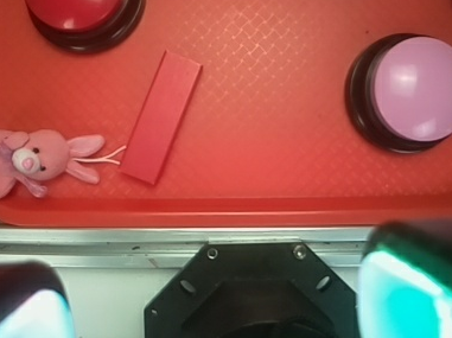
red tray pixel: column 240, row 208
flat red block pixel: column 163, row 118
